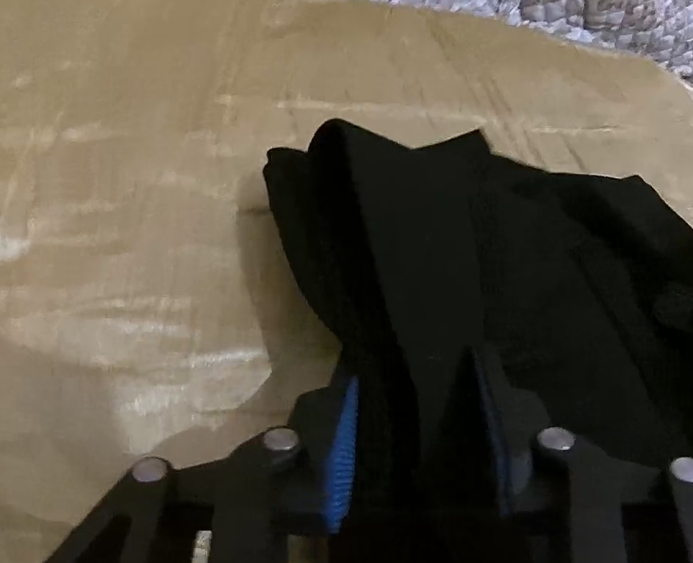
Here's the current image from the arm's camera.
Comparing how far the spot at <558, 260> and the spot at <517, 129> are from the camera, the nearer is the spot at <558, 260>.
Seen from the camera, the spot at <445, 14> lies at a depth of 33.3 cm.
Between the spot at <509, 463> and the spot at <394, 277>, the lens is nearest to the spot at <509, 463>.
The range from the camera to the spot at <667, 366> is 15.0 cm.
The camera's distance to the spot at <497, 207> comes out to 18.6 cm.
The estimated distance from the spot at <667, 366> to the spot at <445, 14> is 33.7 cm.
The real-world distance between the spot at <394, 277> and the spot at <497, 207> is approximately 8.2 cm.
